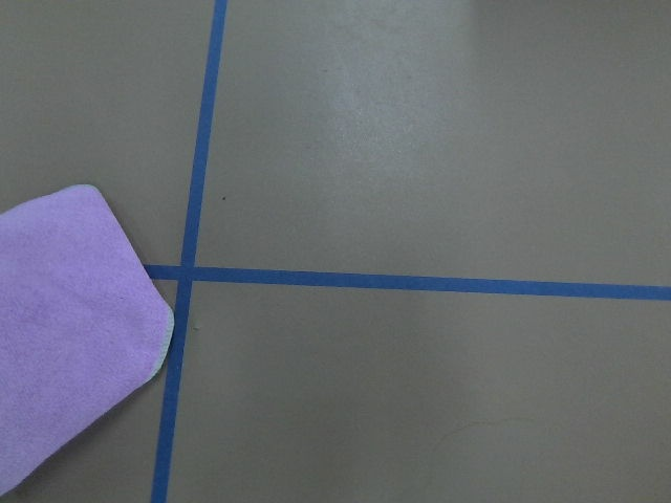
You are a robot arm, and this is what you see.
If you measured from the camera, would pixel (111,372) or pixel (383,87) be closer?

pixel (111,372)

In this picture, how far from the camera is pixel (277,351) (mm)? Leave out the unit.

332

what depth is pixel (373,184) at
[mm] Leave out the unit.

362

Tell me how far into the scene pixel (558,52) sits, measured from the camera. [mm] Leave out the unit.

390

